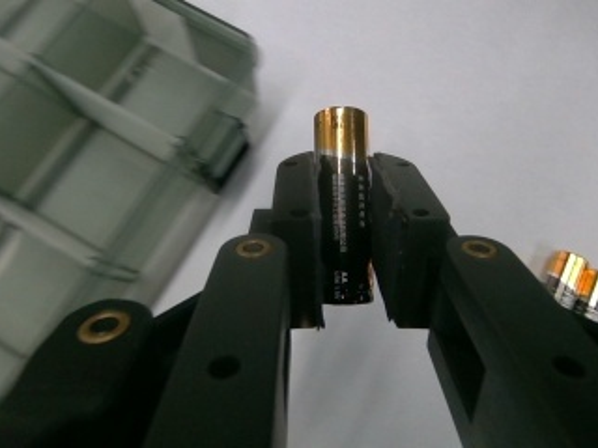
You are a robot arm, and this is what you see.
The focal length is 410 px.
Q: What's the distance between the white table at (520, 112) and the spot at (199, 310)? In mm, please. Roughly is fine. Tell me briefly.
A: Just about 190 mm.
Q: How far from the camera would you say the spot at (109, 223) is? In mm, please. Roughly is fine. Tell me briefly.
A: Estimated at 174 mm.
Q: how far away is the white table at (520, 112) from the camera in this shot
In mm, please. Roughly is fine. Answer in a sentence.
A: The camera is 191 mm from the white table at (520, 112).
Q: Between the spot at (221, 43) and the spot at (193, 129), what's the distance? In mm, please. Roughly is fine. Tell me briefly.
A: 45 mm
